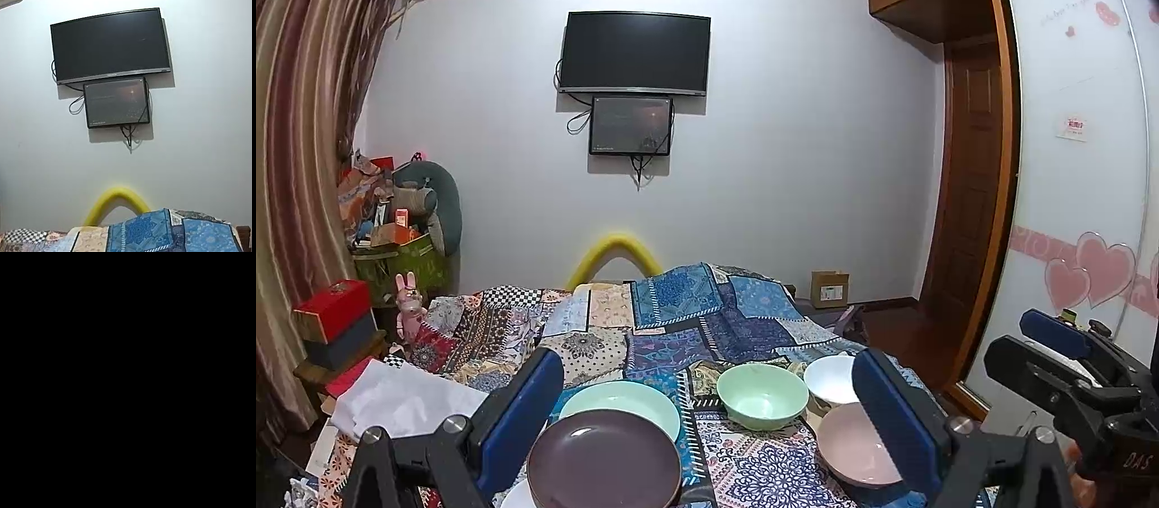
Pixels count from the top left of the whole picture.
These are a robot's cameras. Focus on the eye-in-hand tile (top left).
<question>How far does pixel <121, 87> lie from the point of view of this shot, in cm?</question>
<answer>173.5 cm from the camera.</answer>
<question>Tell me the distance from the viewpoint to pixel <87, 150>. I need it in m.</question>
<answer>The camera is 1.838 m from pixel <87, 150>.</answer>
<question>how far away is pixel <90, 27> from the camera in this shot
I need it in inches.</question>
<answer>69.2 in, roughly.</answer>
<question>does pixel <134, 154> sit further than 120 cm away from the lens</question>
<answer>Yes</answer>
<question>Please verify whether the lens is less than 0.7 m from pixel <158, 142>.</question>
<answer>No</answer>
